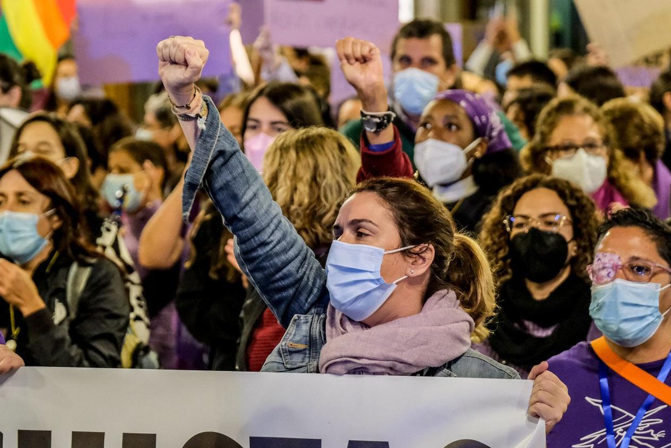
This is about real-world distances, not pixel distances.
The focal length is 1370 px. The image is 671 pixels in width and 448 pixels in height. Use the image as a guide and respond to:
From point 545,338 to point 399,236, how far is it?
1228mm

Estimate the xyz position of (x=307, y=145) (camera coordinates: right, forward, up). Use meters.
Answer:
(-0.09, 4.44, 0.25)

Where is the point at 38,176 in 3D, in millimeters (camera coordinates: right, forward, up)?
(-1077, 4941, 172)

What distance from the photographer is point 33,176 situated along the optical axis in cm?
494

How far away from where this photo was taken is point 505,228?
15.5 feet

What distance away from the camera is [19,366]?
354 centimetres

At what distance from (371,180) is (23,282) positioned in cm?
145

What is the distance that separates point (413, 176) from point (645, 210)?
700 mm

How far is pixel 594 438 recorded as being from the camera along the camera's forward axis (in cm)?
372

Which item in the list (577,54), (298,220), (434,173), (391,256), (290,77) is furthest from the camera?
(577,54)

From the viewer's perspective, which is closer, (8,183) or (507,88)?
(8,183)

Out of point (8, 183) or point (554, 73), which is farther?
point (554, 73)

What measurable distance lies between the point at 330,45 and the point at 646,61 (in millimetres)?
6524

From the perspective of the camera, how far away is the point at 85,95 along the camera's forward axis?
9.66 metres

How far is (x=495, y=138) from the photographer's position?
18.3ft

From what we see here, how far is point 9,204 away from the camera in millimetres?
4917

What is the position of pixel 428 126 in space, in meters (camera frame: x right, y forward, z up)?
(0.38, 5.56, 0.40)

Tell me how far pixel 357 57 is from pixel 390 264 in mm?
773

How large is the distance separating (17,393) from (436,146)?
94.7 inches

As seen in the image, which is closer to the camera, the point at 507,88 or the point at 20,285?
the point at 20,285

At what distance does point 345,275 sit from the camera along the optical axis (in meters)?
3.37

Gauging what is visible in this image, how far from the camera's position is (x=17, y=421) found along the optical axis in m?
3.51

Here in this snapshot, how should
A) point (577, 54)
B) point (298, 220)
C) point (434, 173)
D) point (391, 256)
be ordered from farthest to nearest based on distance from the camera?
point (577, 54)
point (434, 173)
point (298, 220)
point (391, 256)
